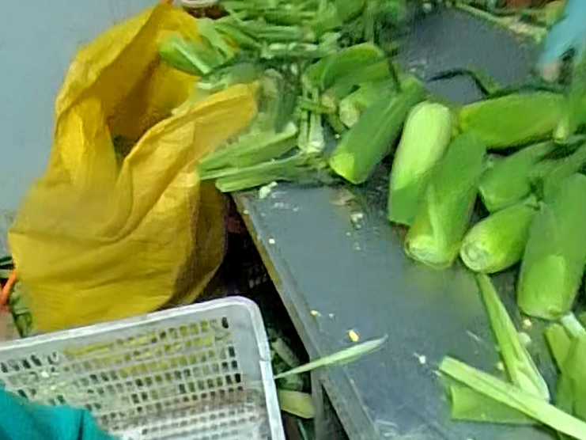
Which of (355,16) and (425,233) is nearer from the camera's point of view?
(425,233)

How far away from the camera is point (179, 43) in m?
1.24

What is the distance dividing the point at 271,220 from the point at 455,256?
302 mm

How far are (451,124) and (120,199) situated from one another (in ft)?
2.19

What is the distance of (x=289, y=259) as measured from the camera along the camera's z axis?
0.95 meters

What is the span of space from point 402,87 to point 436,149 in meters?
0.11

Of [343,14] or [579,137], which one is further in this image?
[343,14]

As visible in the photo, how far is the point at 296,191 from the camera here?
0.94 meters

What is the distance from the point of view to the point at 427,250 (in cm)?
78.5

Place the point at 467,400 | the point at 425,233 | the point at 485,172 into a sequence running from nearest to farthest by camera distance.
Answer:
the point at 467,400 → the point at 425,233 → the point at 485,172

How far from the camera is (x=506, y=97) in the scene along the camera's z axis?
84.9cm

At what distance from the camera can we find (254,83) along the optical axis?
1.09m

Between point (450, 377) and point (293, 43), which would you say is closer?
point (450, 377)

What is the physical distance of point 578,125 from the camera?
0.80 metres

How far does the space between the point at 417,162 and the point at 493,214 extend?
14.3cm

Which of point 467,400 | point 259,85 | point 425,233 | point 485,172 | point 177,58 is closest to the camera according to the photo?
point 467,400

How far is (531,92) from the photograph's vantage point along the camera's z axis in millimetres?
839

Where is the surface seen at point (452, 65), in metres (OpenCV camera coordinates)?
(0.355, -0.343, 1.243)

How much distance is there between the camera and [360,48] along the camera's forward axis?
3.798 ft

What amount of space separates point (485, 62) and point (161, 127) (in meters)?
0.74

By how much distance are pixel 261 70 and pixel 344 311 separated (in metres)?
0.62

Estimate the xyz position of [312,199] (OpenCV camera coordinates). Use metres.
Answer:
(0.033, -0.034, 0.940)

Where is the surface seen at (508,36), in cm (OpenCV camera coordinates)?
(49.0, -41.5, 127.0)
